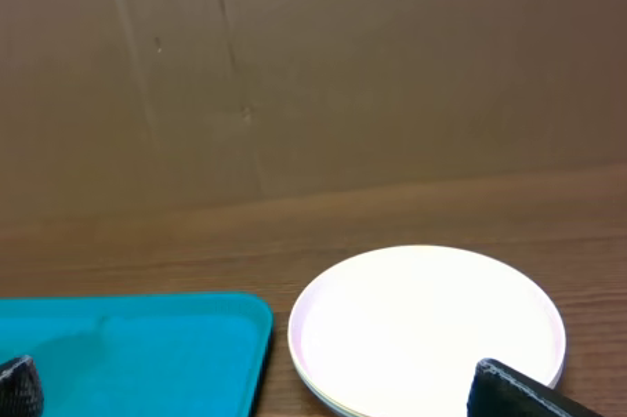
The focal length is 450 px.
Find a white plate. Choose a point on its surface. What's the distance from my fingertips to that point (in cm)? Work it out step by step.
Where the fingertips would meet: pixel (251, 382), depth ≈ 9.5 cm
White plate: pixel (426, 337), depth ≈ 33.7 cm
Forward = object depth − fingertip depth = 33.7 − 9.5 = 24.2 cm
Right of the fingertips ≈ 13.1 cm
Down from the fingertips ≈ 5.6 cm
Straight-line distance = √(forward² + right² + down²) = √(24.2² + 13.1² + 5.6²) = 28.1 cm
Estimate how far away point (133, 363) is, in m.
0.384
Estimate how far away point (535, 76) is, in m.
0.519
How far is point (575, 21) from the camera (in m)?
0.486
